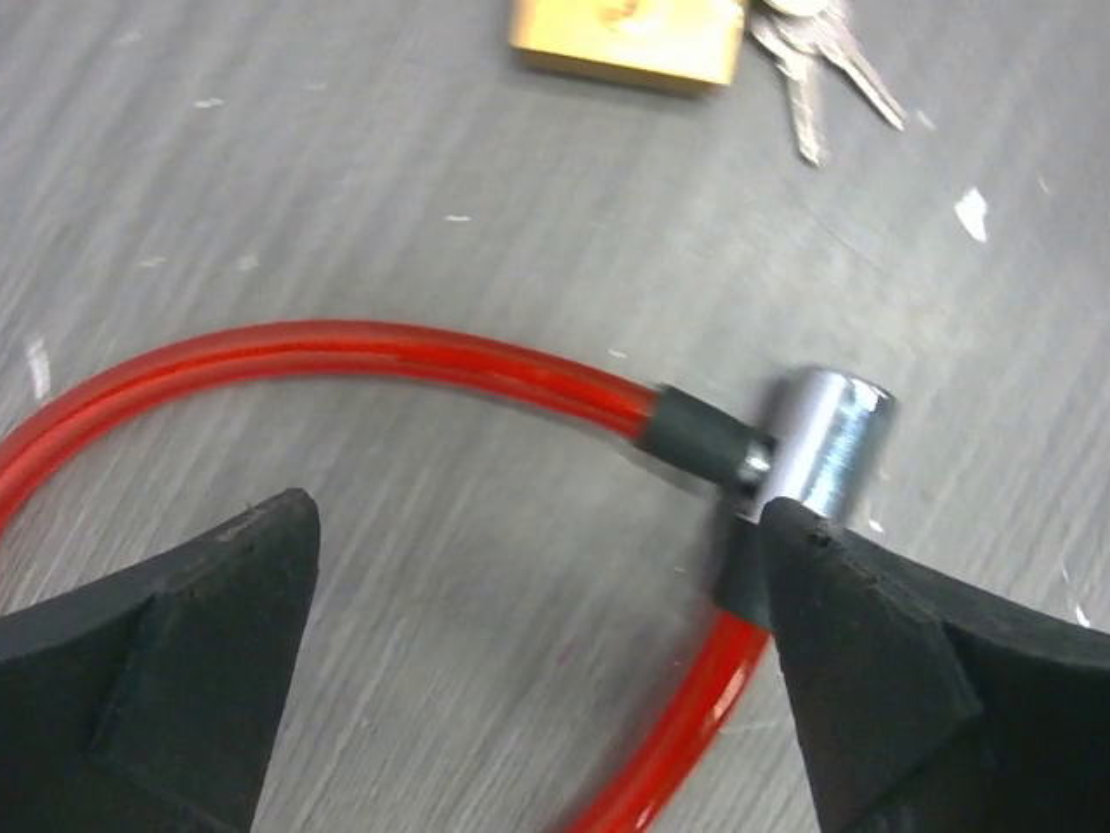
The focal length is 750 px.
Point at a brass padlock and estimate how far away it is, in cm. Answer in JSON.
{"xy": [659, 44], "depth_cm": 17.5}
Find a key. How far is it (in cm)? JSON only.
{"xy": [796, 61], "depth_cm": 18.7}
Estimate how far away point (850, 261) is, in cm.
18.8
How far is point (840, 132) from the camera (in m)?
0.189
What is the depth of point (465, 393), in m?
0.188
